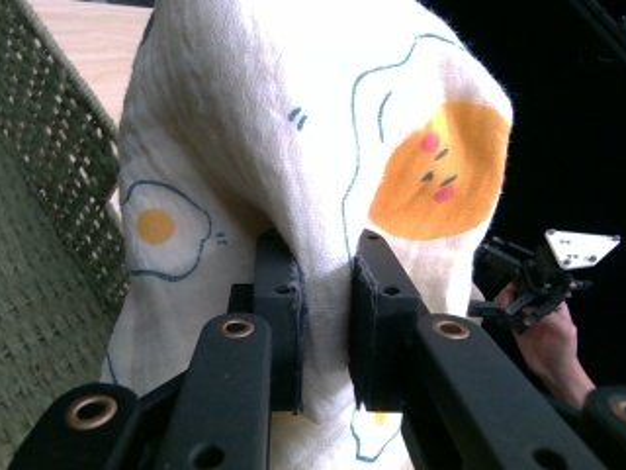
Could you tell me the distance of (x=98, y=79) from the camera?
0.402 m

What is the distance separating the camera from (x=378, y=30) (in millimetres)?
93

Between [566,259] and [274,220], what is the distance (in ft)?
1.674

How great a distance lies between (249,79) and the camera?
3.27 inches

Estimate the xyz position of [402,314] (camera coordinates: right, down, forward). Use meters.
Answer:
(0.016, 0.014, 0.077)

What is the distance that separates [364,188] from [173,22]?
5.4 cm

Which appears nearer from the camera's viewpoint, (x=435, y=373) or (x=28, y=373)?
(x=435, y=373)

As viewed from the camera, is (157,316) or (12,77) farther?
(12,77)

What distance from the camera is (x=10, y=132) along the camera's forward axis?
0.294 metres

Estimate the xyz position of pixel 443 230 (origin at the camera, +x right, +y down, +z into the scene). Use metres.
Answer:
(0.036, -0.001, 0.121)

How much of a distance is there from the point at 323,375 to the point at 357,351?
0.011 metres

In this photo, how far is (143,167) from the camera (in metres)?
0.102

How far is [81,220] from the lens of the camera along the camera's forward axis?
26.9 centimetres

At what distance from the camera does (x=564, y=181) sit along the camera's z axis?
1096 millimetres

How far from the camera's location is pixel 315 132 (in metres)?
0.087

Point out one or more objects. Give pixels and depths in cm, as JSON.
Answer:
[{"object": "cloth", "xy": [296, 138], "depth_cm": 8.5}]

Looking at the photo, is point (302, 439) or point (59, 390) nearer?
point (302, 439)
